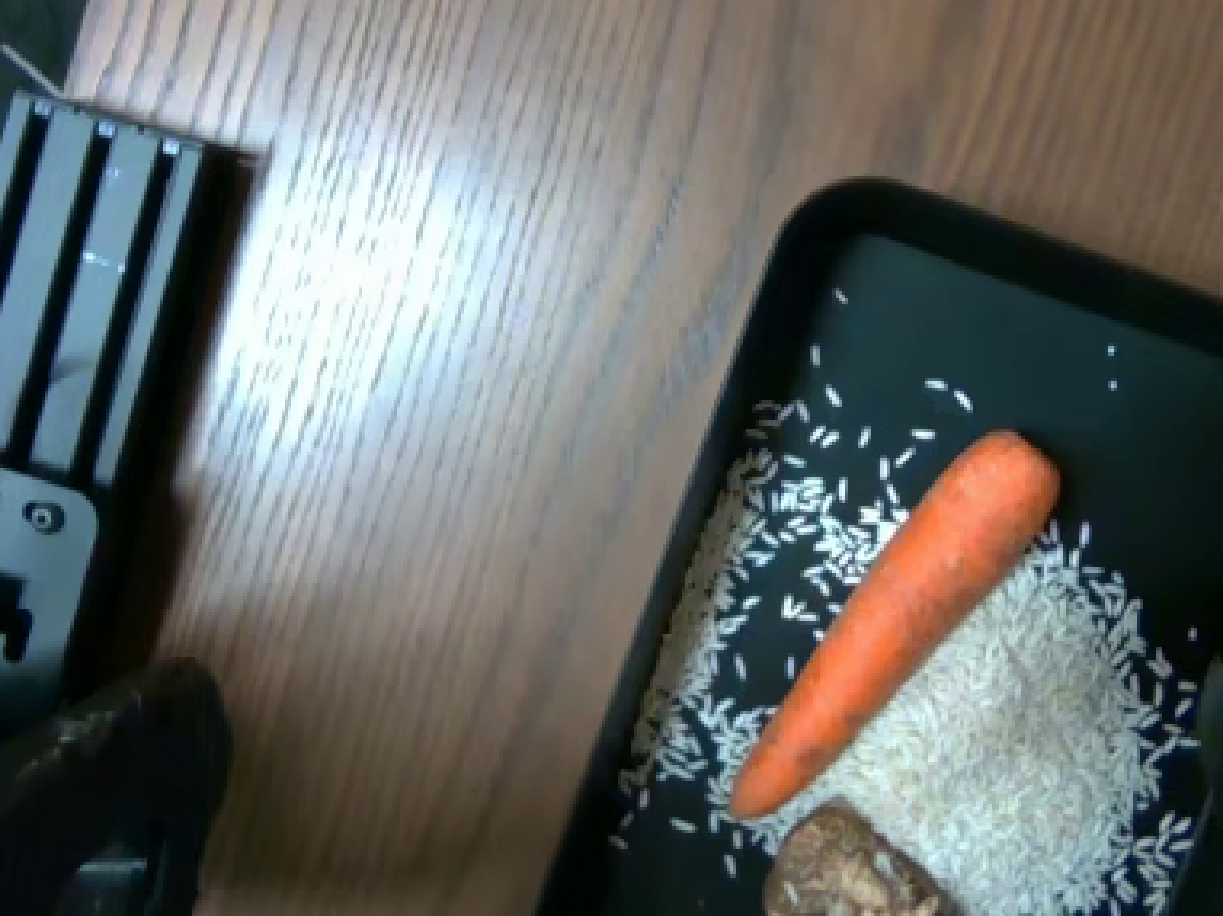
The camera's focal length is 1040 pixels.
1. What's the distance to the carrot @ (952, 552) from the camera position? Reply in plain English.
The carrot @ (952, 552) lies at roughly 28.0 cm from the camera.
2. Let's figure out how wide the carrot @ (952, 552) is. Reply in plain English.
To grasp the carrot @ (952, 552), the gripper must open about 2.6 cm.
